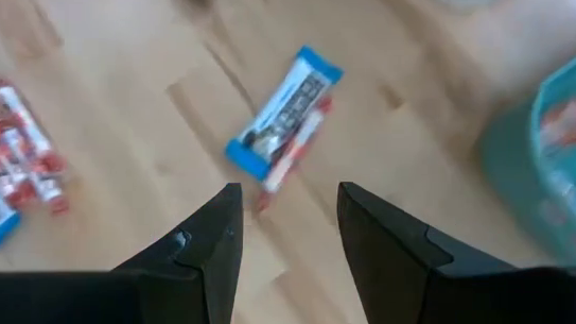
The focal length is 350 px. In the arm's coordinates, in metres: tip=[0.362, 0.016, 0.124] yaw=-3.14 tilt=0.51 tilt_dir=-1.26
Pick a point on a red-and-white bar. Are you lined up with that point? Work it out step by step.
Red-and-white bar: pixel (300, 150)
Spot straight below the gripper: (313, 192)
Error right in the picture ~ -0.008 m
Error up in the picture ~ 0.028 m
Picture right, in the arm's axes = (cos(yaw), sin(yaw)) = (cos(-3.14), sin(-3.14)) = (-1.000, -0.002)
Picture up, in the arm's axes = (-sin(yaw), cos(yaw)) = (0.002, -1.000)
Move = error right * picture right + error up * picture up = -0.008 * (-1.000, -0.002) + 0.028 * (0.002, -1.000) = (0.008, -0.028) m
Target = tip + move = (0.362, 0.016) + (0.008, -0.028) = (0.370, -0.012) m
Distance to move = sqrt(0.008**2 + (-0.028)**2) = 0.029 m
Lined up (within 0.02 m)? 0.029 >= 0.02, so no
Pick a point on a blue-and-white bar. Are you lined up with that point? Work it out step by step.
Blue-and-white bar: pixel (284, 113)
Spot straight below the gripper: (313, 192)
Error right in the picture ~ -0.018 m
Error up in the picture ~ 0.053 m
Picture right, in the arm's axes = (cos(yaw), sin(yaw)) = (cos(-3.14), sin(-3.14)) = (-1.000, -0.002)
Picture up, in the arm's axes = (-sin(yaw), cos(yaw)) = (0.002, -1.000)
Move = error right * picture right + error up * picture up = -0.018 * (-1.000, -0.002) + 0.053 * (0.002, -1.000) = (0.018, -0.053) m
Target = tip + move = (0.362, 0.016) + (0.018, -0.053) = (0.380, -0.037) m
Distance to move = sqrt(0.018**2 + (-0.053)**2) = 0.056 m
Lined up (within 0.02 m)? 0.056 >= 0.02, so no
